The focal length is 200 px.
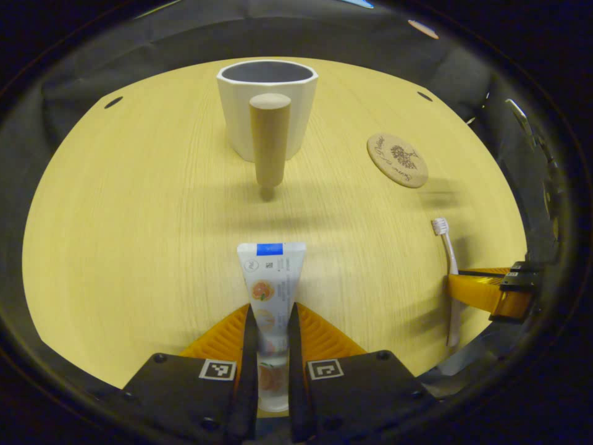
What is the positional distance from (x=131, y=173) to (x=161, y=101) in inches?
7.60

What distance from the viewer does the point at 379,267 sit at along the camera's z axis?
172 millimetres

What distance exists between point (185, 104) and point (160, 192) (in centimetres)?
19.1

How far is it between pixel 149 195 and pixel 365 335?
0.264 metres

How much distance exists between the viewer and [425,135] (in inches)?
10.81

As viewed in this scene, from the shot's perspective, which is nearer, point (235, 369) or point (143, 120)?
point (235, 369)

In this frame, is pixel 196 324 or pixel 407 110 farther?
pixel 407 110

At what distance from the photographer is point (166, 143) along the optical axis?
0.190 meters

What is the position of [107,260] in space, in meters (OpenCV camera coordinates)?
(-0.191, 0.043, 0.128)

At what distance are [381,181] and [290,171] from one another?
0.106 metres

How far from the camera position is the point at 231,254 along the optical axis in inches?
6.11

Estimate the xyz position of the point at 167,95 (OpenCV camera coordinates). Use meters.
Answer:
(-0.223, -0.273, 0.231)

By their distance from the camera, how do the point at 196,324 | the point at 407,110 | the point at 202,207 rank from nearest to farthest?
the point at 196,324, the point at 202,207, the point at 407,110

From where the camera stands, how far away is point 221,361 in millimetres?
62

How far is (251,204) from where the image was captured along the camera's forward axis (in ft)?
0.576

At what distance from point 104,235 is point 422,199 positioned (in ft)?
1.230

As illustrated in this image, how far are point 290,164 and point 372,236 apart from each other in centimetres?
11.8

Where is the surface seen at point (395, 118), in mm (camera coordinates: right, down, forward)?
(182, -206, 273)

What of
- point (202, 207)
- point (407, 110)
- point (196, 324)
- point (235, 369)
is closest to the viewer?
point (235, 369)

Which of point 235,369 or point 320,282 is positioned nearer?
point 235,369

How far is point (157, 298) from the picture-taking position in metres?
0.128

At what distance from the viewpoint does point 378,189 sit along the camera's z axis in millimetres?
206

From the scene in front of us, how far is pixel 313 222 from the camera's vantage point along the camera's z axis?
17.8cm
